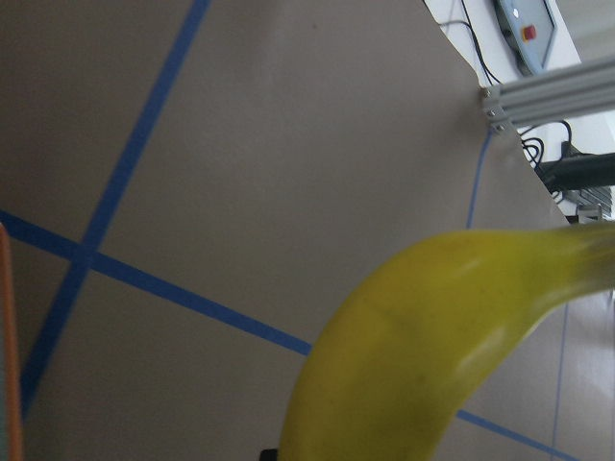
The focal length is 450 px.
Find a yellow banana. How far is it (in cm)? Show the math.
Position in the image: (442, 355)
Edges: (377, 268), (484, 381)
Apparent size = √((484 − 377)² + (381 − 268)²) = 156 px
True size ≈ 5.0 cm
Depth = focal length × true size ÷ apparent size = 450 × 5.0 ÷ 156 = 14.4 cm
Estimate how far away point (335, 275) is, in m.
0.383
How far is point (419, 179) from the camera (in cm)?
48.0
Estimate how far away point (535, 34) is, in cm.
93.5
